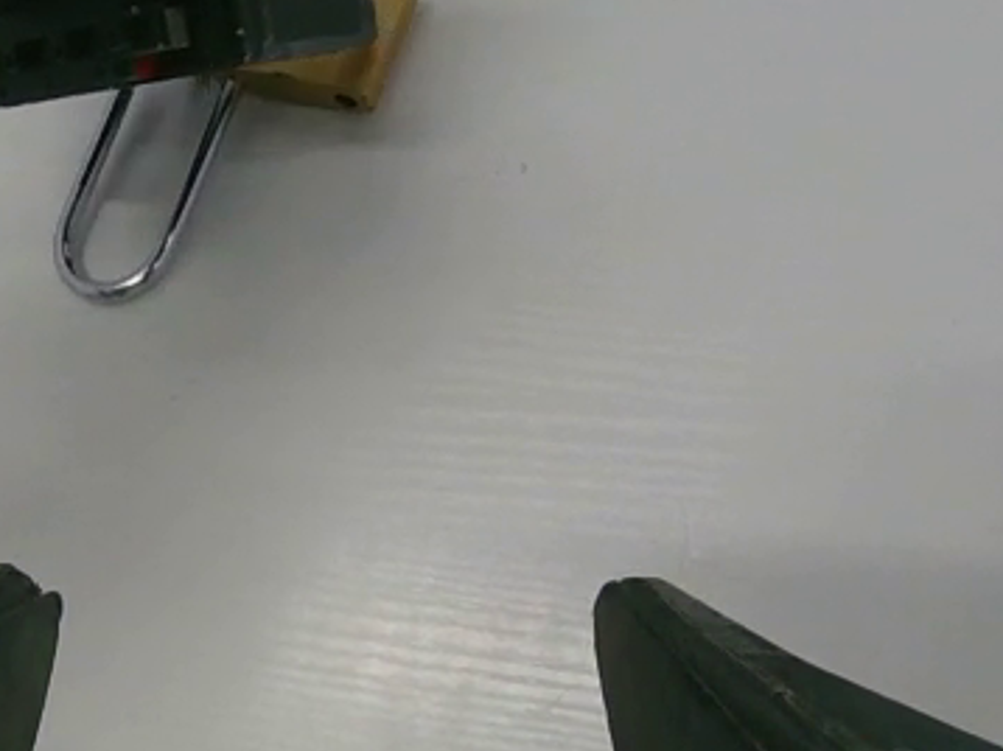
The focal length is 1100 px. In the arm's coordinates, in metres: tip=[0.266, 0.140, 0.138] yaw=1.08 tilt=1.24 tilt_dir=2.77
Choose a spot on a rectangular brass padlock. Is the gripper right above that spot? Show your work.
Rectangular brass padlock: pixel (348, 79)
Spot straight below the gripper: (513, 720)
Offset right in the picture ≈ -0.038 m
Offset up in the picture ≈ 0.190 m
Picture right, in the arm's axes = (cos(yaw), sin(yaw)) = (cos(1.08), sin(1.08)) = (0.471, 0.882)
Picture up, in the arm's axes = (-sin(yaw), cos(yaw)) = (-0.882, 0.471)
Move = offset right × picture right + offset up × picture up = -0.038 × (0.471, 0.882) + 0.190 × (-0.882, 0.471) = (-0.185, 0.056) m
Goal = tip + move = (0.266, 0.140) + (-0.185, 0.056) = (0.081, 0.196) m
Length of the move = √((-0.185)² + 0.056²) = 0.193 m
Lined up (within 0.02 m)? 0.193 ≥ 0.02, so no
